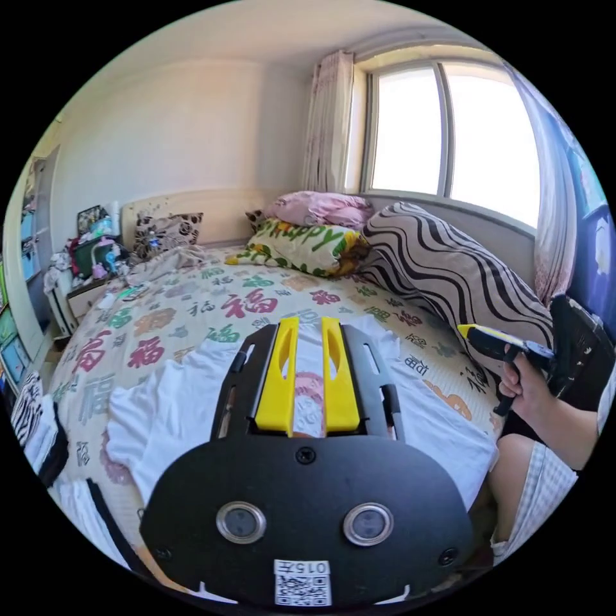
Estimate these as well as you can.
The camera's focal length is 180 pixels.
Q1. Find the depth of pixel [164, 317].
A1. Maybe 24.6 inches.

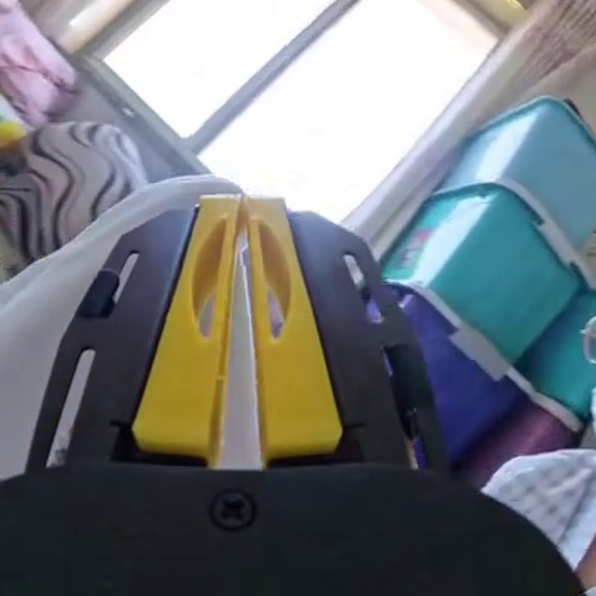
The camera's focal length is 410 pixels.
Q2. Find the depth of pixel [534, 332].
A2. Maybe 40.7 inches.

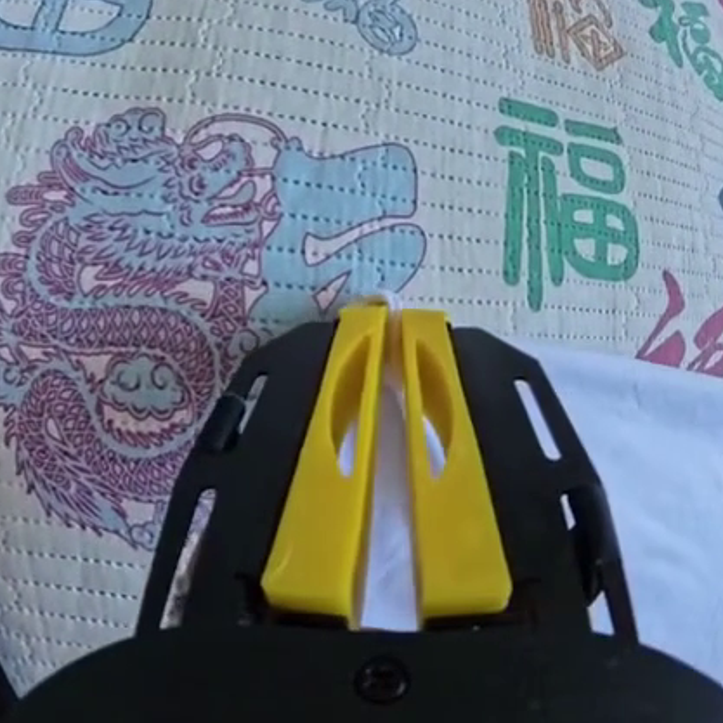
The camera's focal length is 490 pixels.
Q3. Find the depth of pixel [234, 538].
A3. Maybe 2.8 inches.

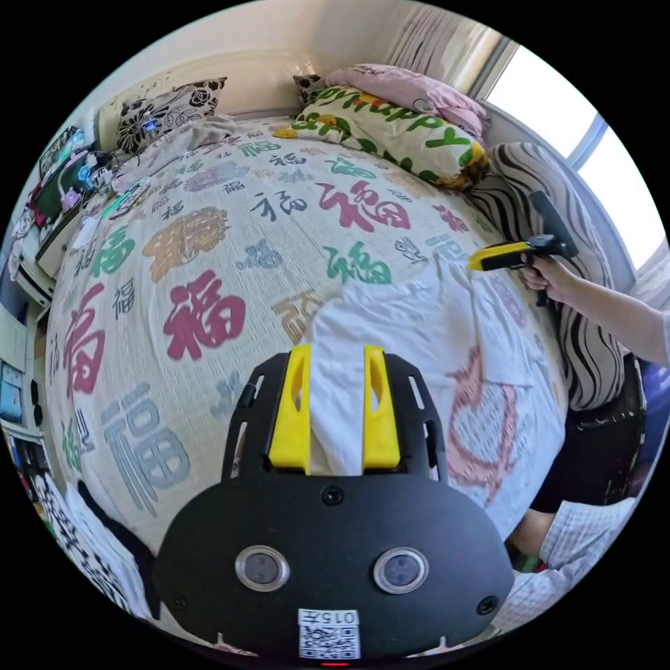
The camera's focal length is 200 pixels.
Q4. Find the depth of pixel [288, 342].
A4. Maybe 11.0 inches.

